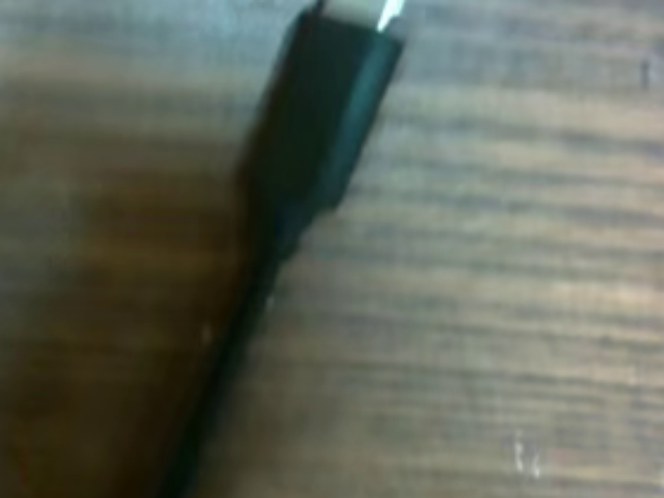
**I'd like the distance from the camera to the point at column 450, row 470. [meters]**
0.101 m

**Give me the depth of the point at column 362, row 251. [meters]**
0.095 m

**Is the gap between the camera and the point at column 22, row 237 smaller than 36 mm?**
Nope

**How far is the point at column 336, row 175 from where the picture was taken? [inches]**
3.5 in

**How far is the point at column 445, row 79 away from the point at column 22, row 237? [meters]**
0.053 m

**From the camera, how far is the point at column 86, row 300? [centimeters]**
8.9 cm

